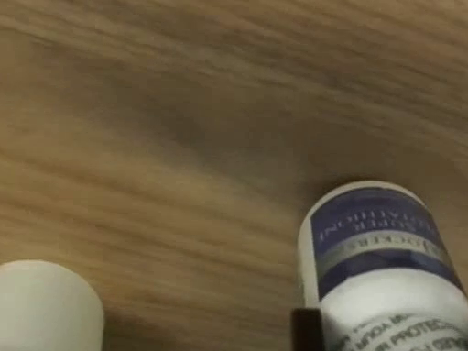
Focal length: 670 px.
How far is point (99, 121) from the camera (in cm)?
20.4
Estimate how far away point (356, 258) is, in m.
0.180
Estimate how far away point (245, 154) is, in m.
0.212
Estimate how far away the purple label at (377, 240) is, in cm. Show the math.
Physical size ≈ 3.7 cm
Endpoints: (313, 246), (439, 235)
Size in pixels = √((439 - 313)² + (246 - 235)²) = 126 px
Distance = focal length · physical size / size in pixels = 670 · 3.7 / 126 = 19.7 cm
